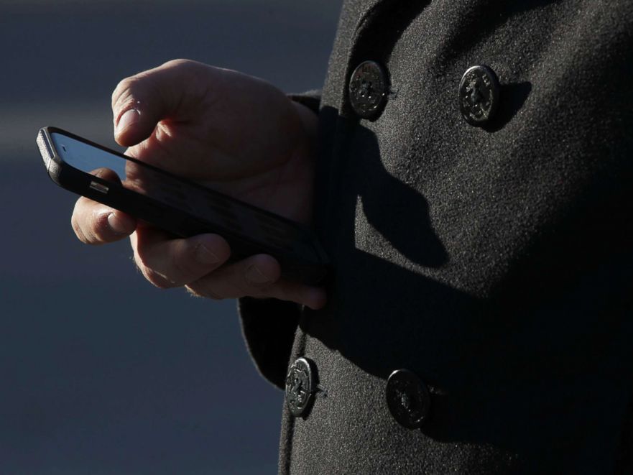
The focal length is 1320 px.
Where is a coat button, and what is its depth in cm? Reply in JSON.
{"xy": [407, 399], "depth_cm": 58.3}
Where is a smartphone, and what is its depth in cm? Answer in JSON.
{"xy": [179, 205], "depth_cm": 62.9}
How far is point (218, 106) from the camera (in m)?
0.686
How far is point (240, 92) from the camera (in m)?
0.693
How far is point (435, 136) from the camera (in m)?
0.589
